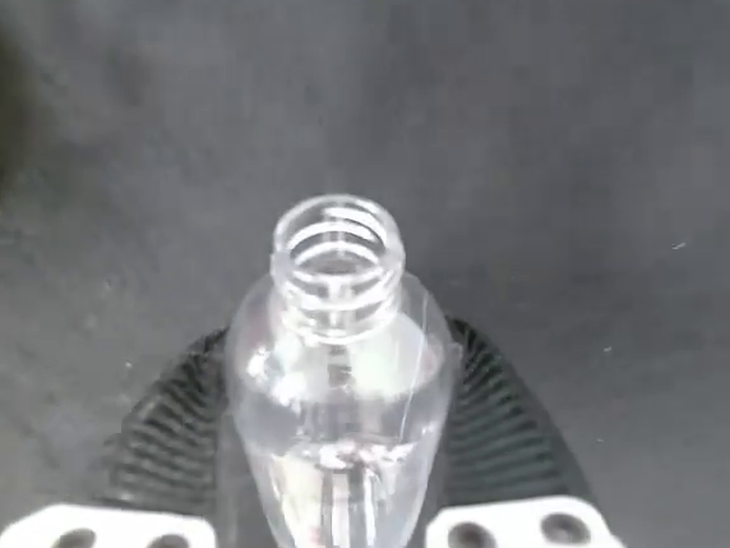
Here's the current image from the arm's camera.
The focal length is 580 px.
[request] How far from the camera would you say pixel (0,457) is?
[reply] Around 19.5 cm
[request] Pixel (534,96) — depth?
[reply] Around 14.1 cm
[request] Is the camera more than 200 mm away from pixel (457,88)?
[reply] No
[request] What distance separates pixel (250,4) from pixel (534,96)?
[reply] Around 7.1 cm
